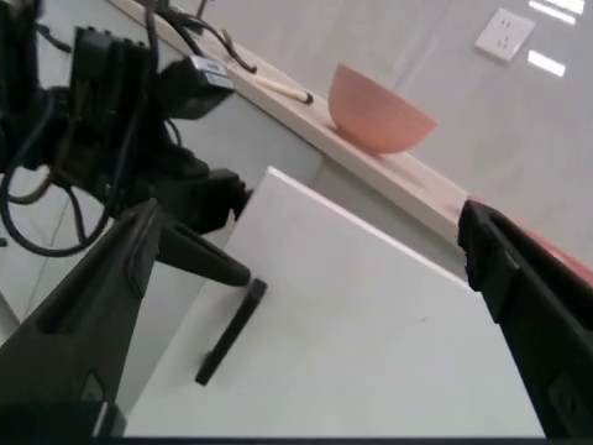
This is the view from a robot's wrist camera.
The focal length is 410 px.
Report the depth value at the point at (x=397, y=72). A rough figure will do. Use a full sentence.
The camera is separated from the point at (x=397, y=72) by 99 cm.
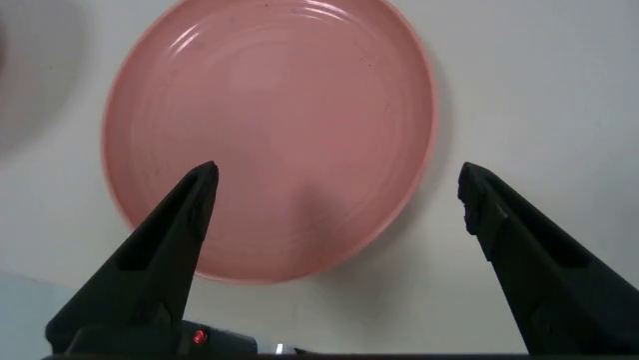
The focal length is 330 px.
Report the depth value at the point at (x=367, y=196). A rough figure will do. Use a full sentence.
The camera is separated from the point at (x=367, y=196) by 15 cm.
